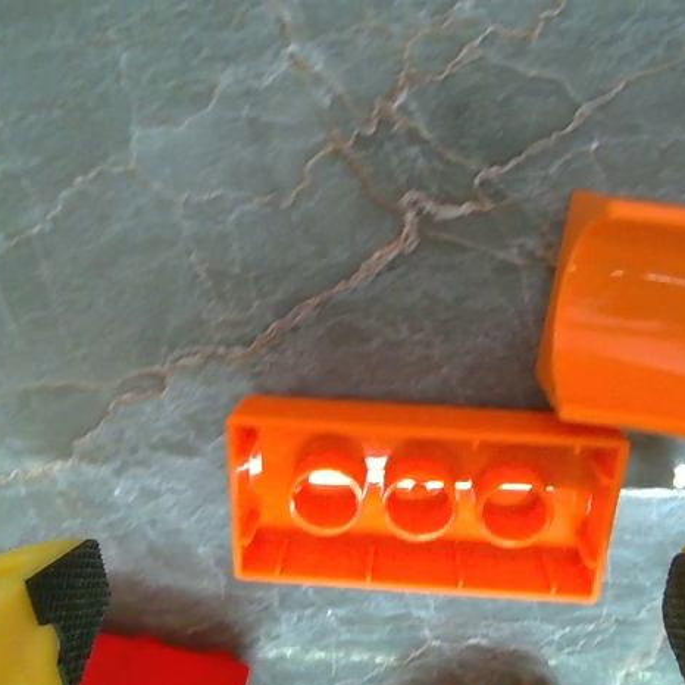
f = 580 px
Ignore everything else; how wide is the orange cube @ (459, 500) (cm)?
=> ~3.4 cm
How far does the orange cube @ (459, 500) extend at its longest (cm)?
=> ~6.6 cm
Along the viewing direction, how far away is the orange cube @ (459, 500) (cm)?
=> ~10.6 cm
